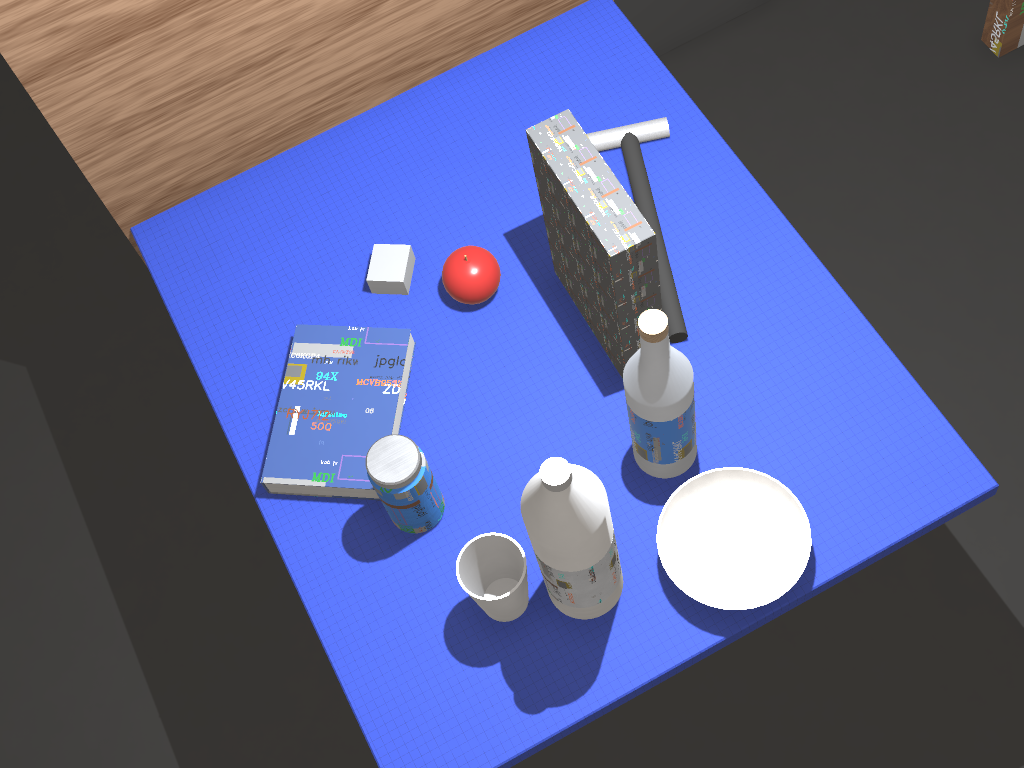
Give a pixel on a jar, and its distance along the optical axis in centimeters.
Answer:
(405,483), 150.6 centimeters

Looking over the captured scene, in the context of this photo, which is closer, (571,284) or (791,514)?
(791,514)

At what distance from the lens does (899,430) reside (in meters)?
1.60

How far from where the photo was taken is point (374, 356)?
5.615ft

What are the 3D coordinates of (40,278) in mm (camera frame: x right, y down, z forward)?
(-936, -209, 2702)

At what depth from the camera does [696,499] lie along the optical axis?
157.1 cm

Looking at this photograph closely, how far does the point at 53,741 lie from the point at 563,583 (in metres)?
1.20

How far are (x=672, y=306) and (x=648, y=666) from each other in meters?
0.45

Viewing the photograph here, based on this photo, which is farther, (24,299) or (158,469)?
(24,299)

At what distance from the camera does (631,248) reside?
4.681 ft

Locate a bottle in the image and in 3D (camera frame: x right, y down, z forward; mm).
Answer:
(660, 401), at (158, 19, 1447)

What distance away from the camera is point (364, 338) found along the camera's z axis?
1.73m

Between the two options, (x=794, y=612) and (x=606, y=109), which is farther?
(x=794, y=612)

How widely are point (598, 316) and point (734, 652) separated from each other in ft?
2.51

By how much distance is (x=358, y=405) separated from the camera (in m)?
1.68

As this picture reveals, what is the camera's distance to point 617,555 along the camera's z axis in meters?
1.48

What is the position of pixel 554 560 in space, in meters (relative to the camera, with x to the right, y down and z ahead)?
(0.043, 0.180, 1.390)

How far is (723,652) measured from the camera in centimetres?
215.8

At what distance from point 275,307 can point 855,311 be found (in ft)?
2.46
